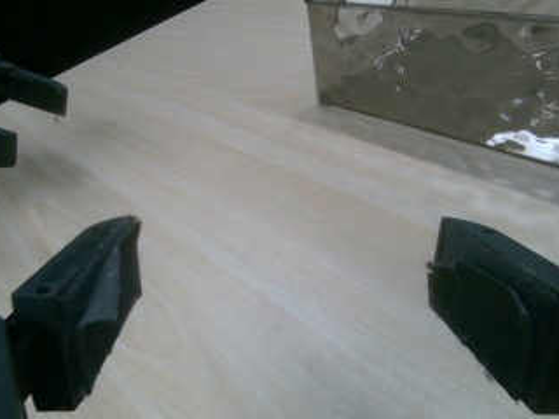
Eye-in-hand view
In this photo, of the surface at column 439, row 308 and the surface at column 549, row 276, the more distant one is the surface at column 439, row 308.
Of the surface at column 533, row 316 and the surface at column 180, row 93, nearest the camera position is the surface at column 533, row 316.
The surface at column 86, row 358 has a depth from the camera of 6.7cm.
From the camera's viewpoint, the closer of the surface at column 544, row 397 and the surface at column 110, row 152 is the surface at column 544, row 397.
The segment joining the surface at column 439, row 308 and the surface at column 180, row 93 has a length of 32.2cm.
